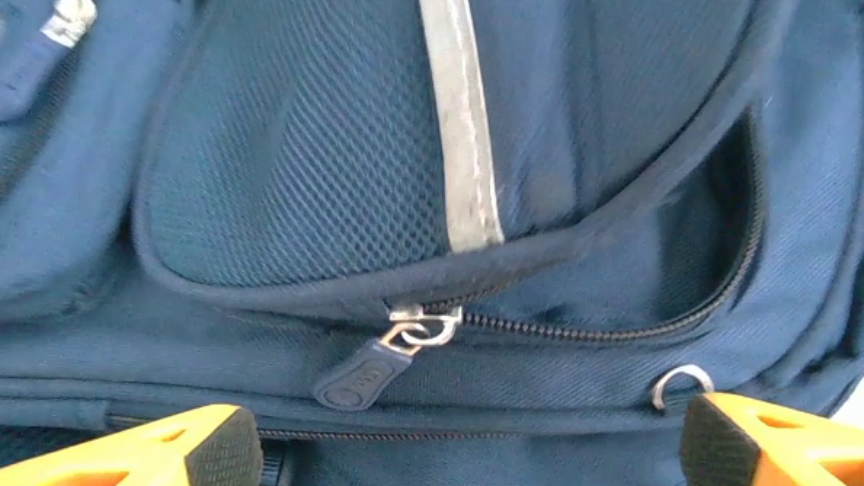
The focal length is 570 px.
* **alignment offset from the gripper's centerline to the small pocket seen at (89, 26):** left: 122 millimeters, up: 47 millimeters
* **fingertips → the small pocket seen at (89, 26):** 179 millimeters
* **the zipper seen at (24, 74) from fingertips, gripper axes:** left: 139 millimeters, up: 34 millimeters, forward: 108 millimeters
